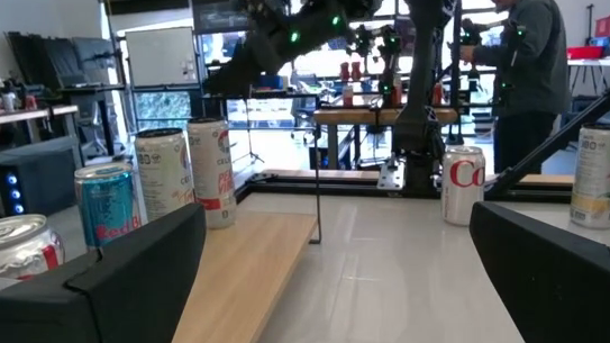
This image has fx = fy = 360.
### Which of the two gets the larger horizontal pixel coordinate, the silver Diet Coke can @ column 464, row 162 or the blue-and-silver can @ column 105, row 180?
the silver Diet Coke can

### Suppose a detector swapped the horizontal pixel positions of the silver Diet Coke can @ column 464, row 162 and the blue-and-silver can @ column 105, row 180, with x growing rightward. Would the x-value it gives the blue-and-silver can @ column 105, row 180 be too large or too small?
too large

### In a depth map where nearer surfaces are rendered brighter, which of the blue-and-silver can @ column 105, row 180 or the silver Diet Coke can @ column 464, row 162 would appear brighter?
the blue-and-silver can

